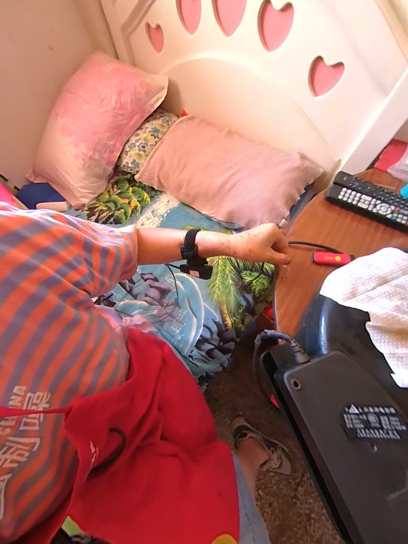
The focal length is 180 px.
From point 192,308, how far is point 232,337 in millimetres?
176

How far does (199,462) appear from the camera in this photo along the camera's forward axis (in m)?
0.394

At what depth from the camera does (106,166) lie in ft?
2.660

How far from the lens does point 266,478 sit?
2.660 feet

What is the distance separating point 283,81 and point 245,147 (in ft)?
0.766

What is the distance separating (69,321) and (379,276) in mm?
415

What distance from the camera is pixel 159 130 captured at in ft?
2.681

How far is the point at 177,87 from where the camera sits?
78.7 cm

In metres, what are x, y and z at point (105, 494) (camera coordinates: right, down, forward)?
(-0.185, 0.419, 0.344)

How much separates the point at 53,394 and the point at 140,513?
0.312 metres

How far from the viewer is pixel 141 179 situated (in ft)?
2.711

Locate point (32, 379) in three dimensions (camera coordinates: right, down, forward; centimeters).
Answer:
(-18.3, 11.5, 19.5)

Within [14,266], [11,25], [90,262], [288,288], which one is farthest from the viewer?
[11,25]

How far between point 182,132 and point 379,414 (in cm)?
96.8

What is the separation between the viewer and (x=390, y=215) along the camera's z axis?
409 mm

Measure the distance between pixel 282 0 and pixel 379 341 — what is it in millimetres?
822

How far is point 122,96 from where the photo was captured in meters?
0.720

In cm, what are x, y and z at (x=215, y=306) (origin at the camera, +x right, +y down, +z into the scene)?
(4.0, 12.2, 64.8)

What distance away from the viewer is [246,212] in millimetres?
678

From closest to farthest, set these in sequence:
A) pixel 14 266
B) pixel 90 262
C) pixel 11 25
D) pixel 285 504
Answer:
pixel 14 266, pixel 90 262, pixel 11 25, pixel 285 504

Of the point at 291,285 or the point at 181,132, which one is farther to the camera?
the point at 181,132

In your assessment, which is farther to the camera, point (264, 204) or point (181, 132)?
point (181, 132)

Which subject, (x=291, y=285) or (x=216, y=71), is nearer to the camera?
(x=291, y=285)
